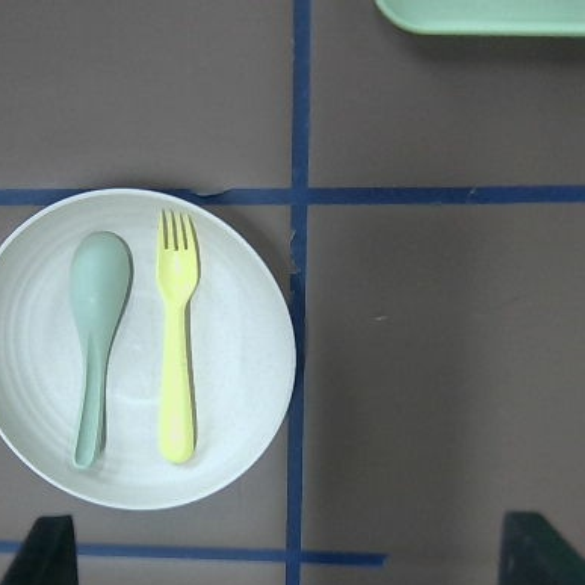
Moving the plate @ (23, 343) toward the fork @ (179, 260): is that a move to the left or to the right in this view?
right

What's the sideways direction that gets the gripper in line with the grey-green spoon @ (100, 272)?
left

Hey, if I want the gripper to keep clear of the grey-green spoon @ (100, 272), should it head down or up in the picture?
down

